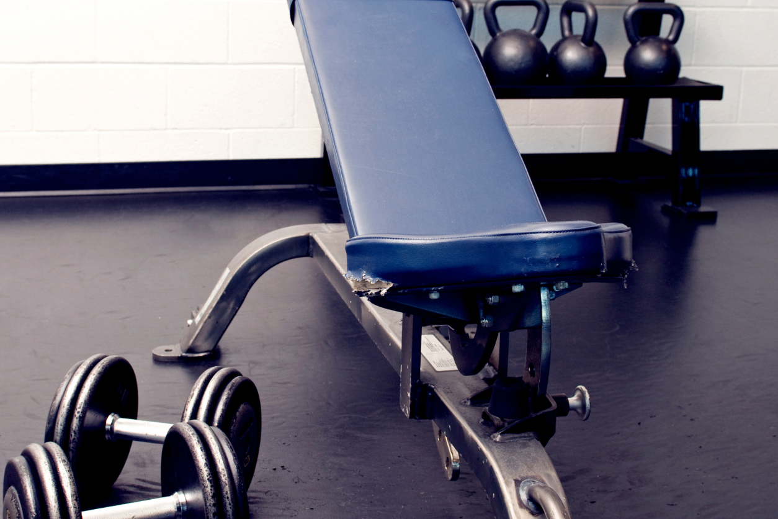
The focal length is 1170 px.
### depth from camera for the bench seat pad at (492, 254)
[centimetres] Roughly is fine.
143 centimetres.

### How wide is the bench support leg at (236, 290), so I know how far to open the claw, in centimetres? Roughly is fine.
6 centimetres.

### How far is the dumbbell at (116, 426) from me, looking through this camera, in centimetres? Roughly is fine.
169 centimetres.

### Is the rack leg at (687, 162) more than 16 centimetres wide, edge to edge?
No.

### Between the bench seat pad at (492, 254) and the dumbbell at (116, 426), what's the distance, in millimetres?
627 millimetres.

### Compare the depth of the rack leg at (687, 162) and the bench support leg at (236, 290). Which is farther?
The rack leg.

